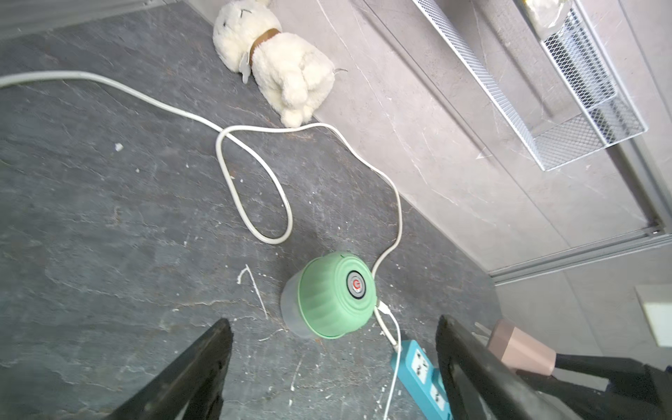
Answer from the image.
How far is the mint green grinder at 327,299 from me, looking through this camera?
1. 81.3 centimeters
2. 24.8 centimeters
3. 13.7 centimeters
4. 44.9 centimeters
2.
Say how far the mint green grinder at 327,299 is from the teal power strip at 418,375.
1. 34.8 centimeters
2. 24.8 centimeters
2.
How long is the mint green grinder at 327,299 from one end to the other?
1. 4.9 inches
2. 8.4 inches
1.
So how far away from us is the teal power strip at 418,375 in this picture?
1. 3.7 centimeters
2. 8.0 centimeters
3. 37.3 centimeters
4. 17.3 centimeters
3.
